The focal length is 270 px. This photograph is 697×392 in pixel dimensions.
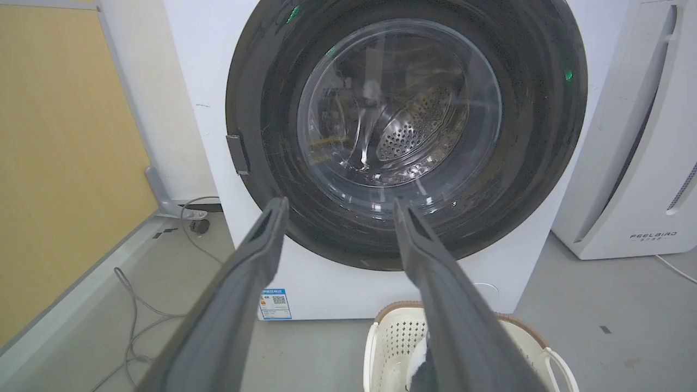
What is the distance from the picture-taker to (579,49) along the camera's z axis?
0.975 ft

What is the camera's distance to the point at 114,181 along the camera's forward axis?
84.9 centimetres

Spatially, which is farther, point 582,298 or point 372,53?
point 582,298

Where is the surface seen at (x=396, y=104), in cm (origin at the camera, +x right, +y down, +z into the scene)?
(8.2, -13.6, 42.7)

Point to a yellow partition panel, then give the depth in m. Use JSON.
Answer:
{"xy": [59, 163], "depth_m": 0.687}

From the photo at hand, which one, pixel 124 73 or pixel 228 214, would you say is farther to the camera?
pixel 124 73

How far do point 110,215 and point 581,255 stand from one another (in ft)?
4.813

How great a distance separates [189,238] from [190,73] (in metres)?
0.786

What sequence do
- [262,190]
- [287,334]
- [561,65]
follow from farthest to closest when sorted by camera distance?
[287,334] > [262,190] > [561,65]

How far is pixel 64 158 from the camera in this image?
699 millimetres

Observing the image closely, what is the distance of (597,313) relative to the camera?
2.039 feet

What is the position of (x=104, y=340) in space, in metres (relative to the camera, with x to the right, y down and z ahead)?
(-0.618, 0.388, 0.649)

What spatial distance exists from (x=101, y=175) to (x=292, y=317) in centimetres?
74.6

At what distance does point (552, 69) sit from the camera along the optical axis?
316mm

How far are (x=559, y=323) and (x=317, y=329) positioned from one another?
0.584 metres

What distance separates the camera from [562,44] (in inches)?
11.78

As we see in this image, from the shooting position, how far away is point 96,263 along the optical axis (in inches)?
30.97

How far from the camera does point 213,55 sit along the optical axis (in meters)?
0.358
